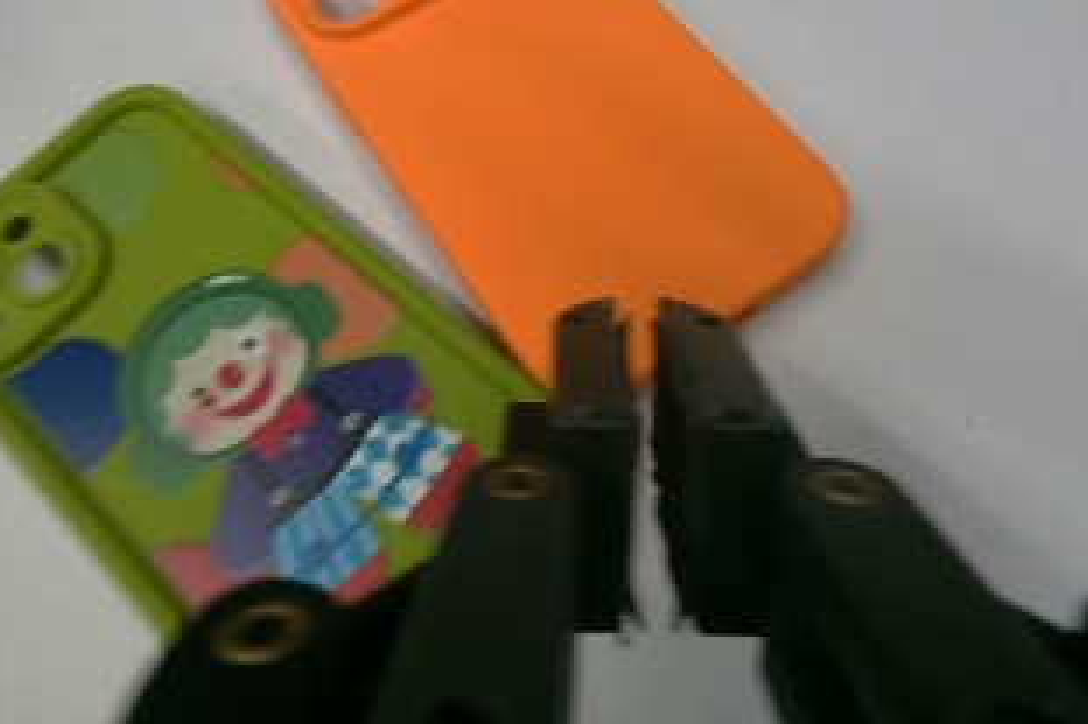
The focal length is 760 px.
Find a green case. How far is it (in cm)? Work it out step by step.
Pixel: (243, 400)
Edges: (57, 500), (363, 244)
Size in the image = sqrt((363 - 57)^2 + (500 - 244)^2) = 399 px
Physical size: about 7.5 cm
Distance from the camera = focal length * physical size / size in the image = 760 * 7.5 / 399 = 14.3 cm
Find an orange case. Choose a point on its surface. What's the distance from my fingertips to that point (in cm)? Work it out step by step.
Where the fingertips would meet: pixel (619, 348), depth: about 11.2 cm
Orange case: pixel (599, 169), depth: about 15.9 cm
Forward = object depth - fingertip depth = 15.9 - 11.2 = 4.7 cm
Right of the fingertips: about 0.0 cm
Down from the fingertips: about -3.5 cm
Straight-line distance = sqrt(forward^2 + right^2 + down^2) = sqrt(4.7^2 + 0.0^2 + (-3.5)^2) = 5.9 cm
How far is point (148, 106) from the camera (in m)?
0.179
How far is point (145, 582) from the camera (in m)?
0.136
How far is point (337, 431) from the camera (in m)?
0.142
